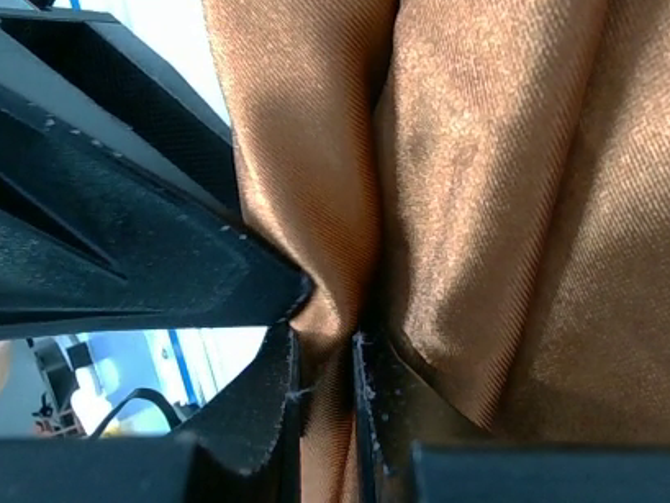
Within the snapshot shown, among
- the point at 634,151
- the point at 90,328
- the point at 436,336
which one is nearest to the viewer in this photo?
the point at 634,151

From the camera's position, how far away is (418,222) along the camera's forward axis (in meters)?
0.11

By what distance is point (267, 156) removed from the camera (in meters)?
0.10

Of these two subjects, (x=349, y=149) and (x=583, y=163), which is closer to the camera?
(x=583, y=163)

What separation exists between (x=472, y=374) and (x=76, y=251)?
77 millimetres

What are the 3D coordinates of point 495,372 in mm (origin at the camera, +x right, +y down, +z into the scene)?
(27, 20, 107)

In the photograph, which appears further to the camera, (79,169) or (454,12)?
(79,169)

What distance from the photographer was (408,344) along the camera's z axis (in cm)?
11.5

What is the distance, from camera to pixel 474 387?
10.9cm

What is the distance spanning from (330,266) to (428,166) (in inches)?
0.97

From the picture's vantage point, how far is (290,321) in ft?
0.41

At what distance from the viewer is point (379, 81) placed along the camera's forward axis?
0.360 ft

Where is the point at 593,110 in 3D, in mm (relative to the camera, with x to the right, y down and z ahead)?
(35, -19, 85)

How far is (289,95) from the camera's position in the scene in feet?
0.33

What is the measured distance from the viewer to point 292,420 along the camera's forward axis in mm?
86

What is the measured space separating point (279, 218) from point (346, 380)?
1.39 inches

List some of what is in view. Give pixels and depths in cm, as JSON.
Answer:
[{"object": "cloth", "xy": [639, 84], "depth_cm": 7.8}]

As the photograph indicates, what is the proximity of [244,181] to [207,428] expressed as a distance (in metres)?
0.05
